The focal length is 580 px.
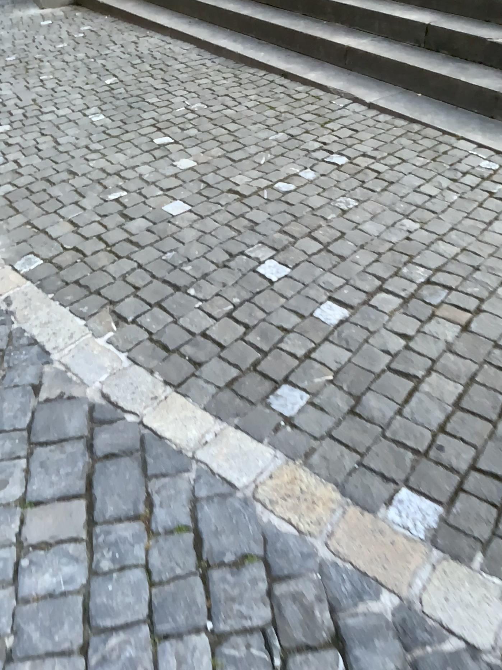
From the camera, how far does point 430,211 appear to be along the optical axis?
2.49 meters

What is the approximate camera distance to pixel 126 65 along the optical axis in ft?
14.5

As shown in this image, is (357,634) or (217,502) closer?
(357,634)

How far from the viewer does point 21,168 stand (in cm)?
308

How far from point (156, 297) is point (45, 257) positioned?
0.61 m

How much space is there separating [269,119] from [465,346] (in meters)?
2.12

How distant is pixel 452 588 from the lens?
50.4 inches

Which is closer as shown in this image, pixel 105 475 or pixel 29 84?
pixel 105 475

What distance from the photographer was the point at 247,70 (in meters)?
4.13

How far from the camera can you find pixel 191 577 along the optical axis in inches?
51.8

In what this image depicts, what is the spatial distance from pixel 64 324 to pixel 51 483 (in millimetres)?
685

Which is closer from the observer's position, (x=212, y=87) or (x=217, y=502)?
(x=217, y=502)

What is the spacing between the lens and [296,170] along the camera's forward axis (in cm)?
285

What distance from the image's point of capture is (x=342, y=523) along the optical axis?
1.41 metres

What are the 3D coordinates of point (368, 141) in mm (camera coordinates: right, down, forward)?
(633, -1040, 3078)

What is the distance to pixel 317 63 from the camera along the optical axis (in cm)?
399

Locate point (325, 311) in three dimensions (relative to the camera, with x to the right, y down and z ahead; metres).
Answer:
(0.26, -0.08, 2.01)

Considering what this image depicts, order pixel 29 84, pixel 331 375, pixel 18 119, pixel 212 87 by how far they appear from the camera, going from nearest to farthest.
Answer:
pixel 331 375 < pixel 18 119 < pixel 212 87 < pixel 29 84

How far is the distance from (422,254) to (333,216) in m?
0.45

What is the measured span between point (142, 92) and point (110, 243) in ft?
6.43

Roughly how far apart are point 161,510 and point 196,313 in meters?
0.77

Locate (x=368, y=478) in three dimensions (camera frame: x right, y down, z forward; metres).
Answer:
(0.31, 0.37, 1.51)

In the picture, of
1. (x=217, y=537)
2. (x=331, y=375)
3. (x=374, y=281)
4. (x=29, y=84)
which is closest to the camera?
(x=217, y=537)
